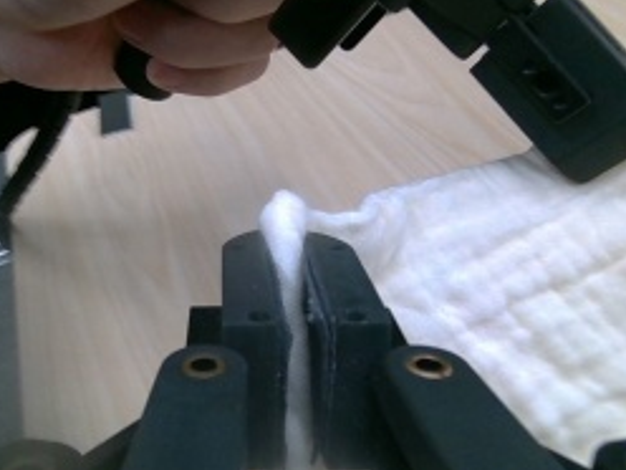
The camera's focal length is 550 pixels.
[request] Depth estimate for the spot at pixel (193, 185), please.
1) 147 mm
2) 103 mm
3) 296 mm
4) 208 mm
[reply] 3
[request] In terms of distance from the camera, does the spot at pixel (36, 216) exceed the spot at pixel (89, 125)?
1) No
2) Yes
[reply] 1
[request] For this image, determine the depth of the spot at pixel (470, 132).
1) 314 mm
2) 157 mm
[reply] 1
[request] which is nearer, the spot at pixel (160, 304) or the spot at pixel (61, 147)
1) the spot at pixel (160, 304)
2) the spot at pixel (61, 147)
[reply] 1
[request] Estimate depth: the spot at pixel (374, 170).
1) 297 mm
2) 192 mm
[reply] 1
